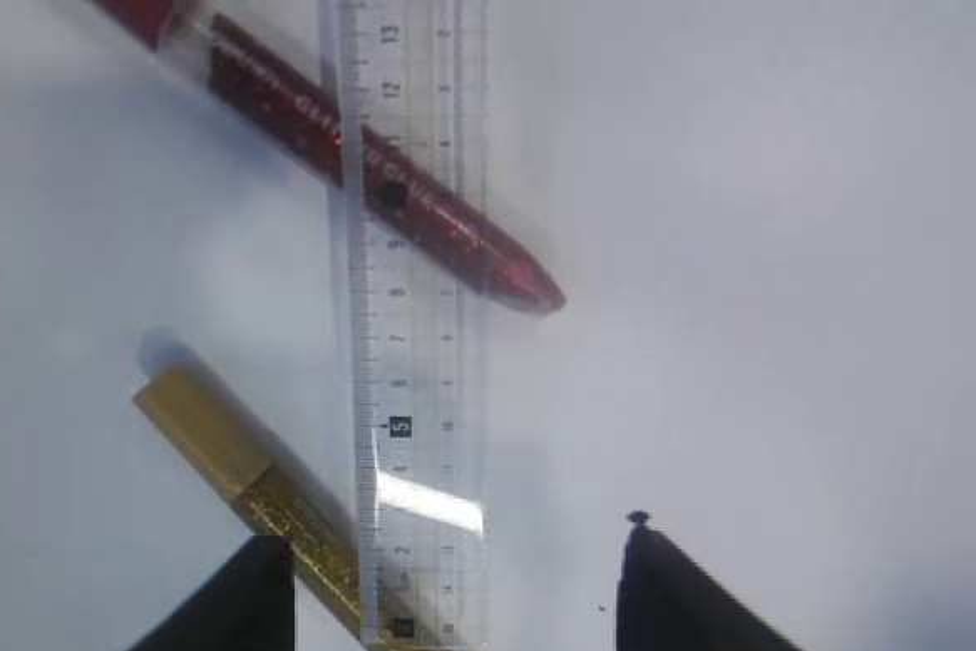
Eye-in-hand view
Question: Please state the horizontal and vertical adjustment that aligns the gripper's axis with the red glue pen at (288, 106). I need it in inches.
Answer: 1.3 to the left / 2.5 up

Question: what move, relative to the hand itself, reaches the ruler at (416, 318)
I need it in inches.
Answer: 0.3 to the left / 0.7 up / 3.0 forward

Question: Would a 1.5 inches advance of the TCP along its approach vector fall short of the gold glue pen at (323, 553)?
Answer: Yes.

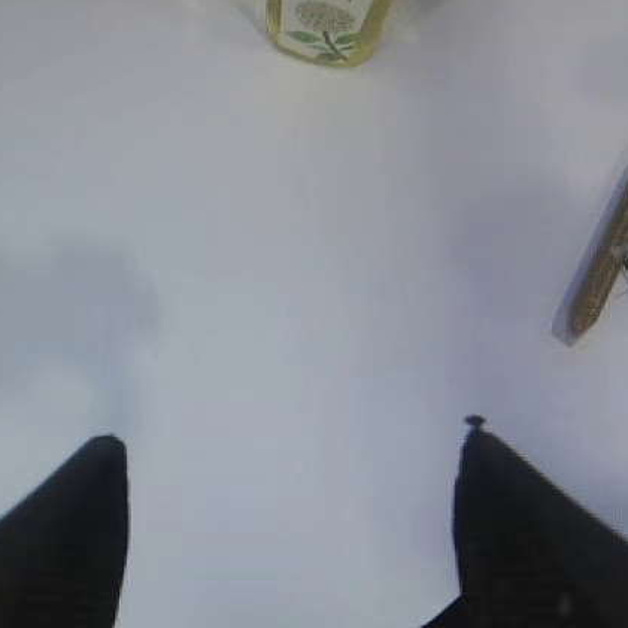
Question: Please state the horizontal and vertical adjustment that aligns the gripper's axis with the bottle at (336, 12). I need it in inches.
Answer: 0.9 to the right / 2.8 up

Question: Would a 6 inches advance of the TCP along its approach vector fall short of the bottle at (336, 12)?
Answer: Yes.

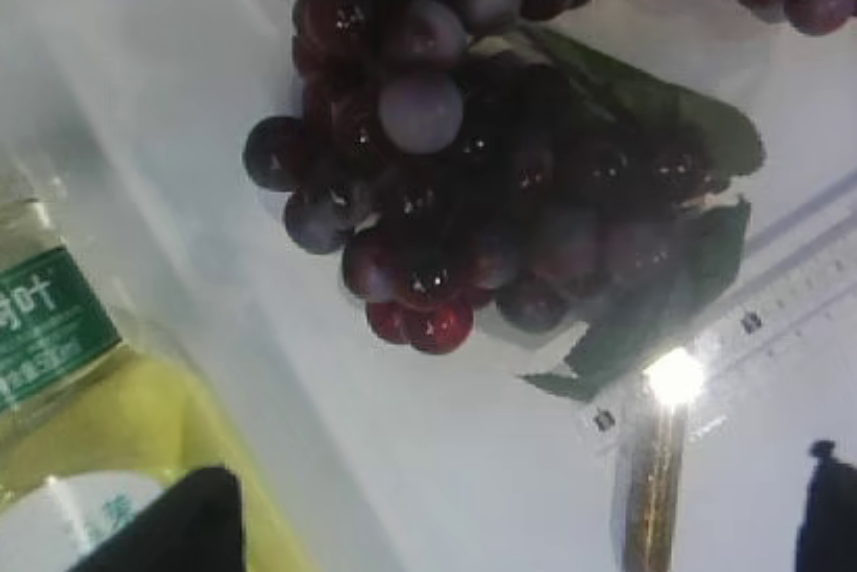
Question: Please state the horizontal and vertical adjustment that aligns the gripper's axis with the grape at (482, 115). I need it in inches.
Answer: 0.3 to the left / 0.8 up

Question: Would a 10 inches advance of the TCP along its approach vector fall short of the grape at (482, 115)?
Answer: No.

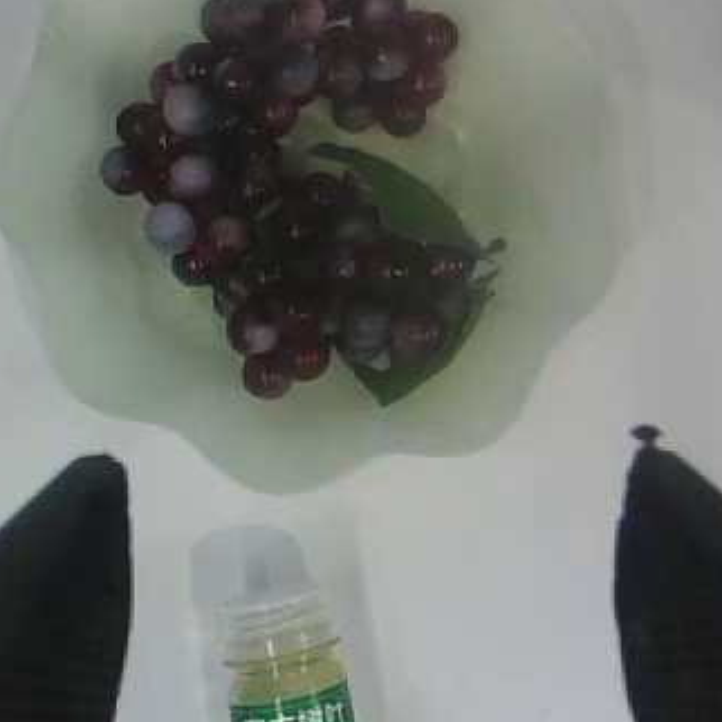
Question: Would a 20 inches advance of the TCP along its approach vector fall short of the plate at (557, 77)?
Answer: No.

